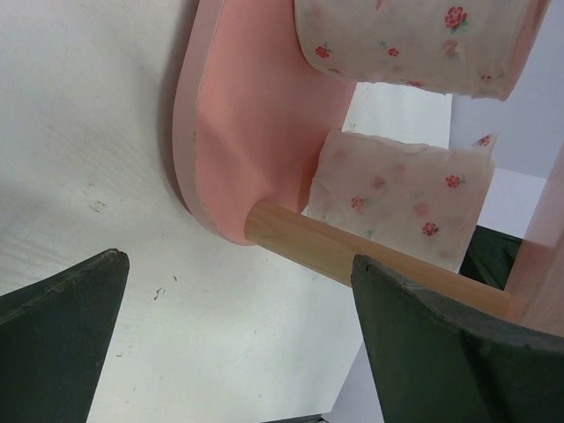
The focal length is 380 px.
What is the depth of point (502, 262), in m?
0.304
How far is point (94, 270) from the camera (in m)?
0.120
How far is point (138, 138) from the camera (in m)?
0.198
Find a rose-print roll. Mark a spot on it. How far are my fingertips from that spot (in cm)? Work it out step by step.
Where the fingertips would meet: pixel (237, 259), depth ~ 14.9 cm
Rose-print roll: pixel (397, 191), depth ~ 26.6 cm
Ahead = object depth - fingertip depth = 26.6 - 14.9 = 11.7 cm
Right of the fingertips ~ 10.7 cm
Down from the fingertips ~ -3.4 cm
Straight-line distance = sqrt(ahead**2 + right**2 + down**2) = sqrt(11.7**2 + 10.7**2 + (-3.4)**2) = 16.2 cm
